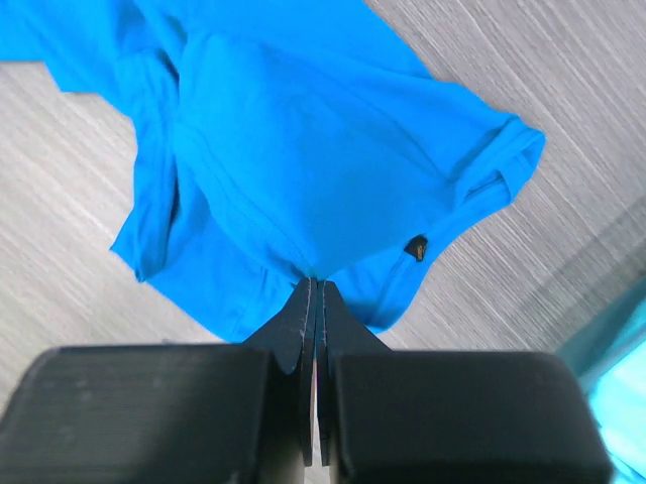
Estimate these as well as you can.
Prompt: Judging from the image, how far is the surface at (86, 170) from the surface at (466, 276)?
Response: 30.2 cm.

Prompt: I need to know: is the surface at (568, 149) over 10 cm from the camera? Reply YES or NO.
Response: YES.

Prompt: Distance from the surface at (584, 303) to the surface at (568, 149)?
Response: 12.3 cm.

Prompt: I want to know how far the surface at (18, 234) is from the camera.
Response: 30.4 cm.

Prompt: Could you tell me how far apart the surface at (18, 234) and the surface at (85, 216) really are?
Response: 5.6 cm.

